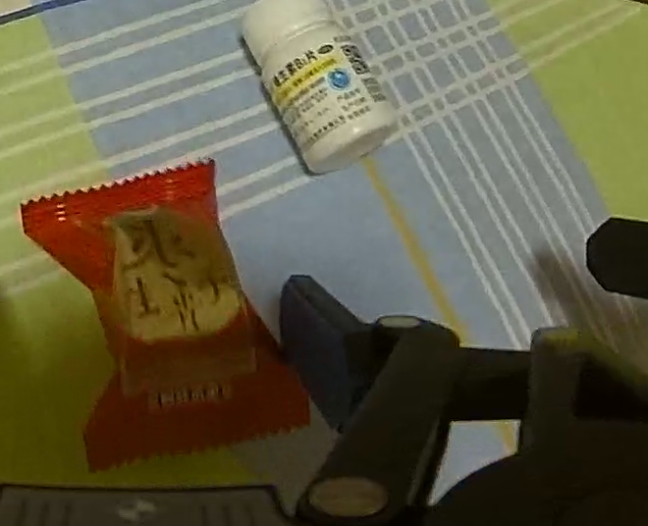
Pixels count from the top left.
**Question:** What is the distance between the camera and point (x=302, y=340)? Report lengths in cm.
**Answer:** 14.1 cm

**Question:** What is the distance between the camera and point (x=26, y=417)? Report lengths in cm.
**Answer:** 16.4 cm

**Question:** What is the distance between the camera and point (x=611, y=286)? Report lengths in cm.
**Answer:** 18.1 cm

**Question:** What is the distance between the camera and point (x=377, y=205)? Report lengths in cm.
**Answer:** 20.9 cm

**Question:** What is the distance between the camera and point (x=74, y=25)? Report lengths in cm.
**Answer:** 18.9 cm

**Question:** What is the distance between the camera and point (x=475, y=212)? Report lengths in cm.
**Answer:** 22.0 cm

